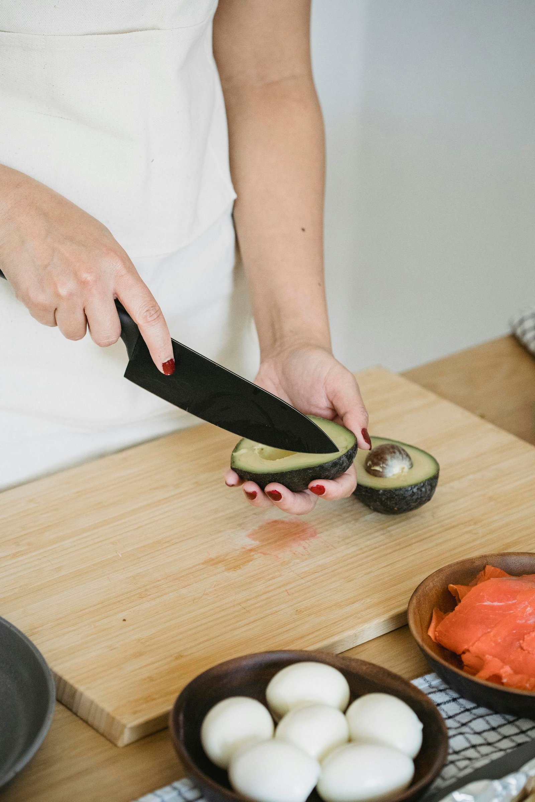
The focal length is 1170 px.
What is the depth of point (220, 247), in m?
1.13
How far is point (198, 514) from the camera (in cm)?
98.7
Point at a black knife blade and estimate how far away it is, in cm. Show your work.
Pixel: (221, 395)
Opposite edges: (122, 338), (334, 451)
Size in pixels = sqrt((334 - 122)^2 + (451 - 338)^2) = 240 px
Real size: about 19.5 cm
Distance = focal length * real size / size in pixels = 1170 * 19.5 / 240 = 95.1 cm
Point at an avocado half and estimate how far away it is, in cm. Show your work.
Pixel: (294, 461)
Opposite edges: (233, 469), (355, 450)
Size in pixels = sqrt((355 - 233)^2 + (469 - 450)^2) = 123 px
Real size: about 9.9 cm
Distance = focal length * real size / size in pixels = 1170 * 9.9 / 123 = 94.2 cm
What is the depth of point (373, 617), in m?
0.86
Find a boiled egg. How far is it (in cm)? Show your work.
Pixel: (306, 687)
Opposite edges: (265, 692), (346, 682)
Size in pixels = sqrt((346 - 265)^2 + (692 - 682)^2) = 82 px
Real size: about 5.0 cm
Distance = focal length * real size / size in pixels = 1170 * 5.0 / 82 = 71.3 cm
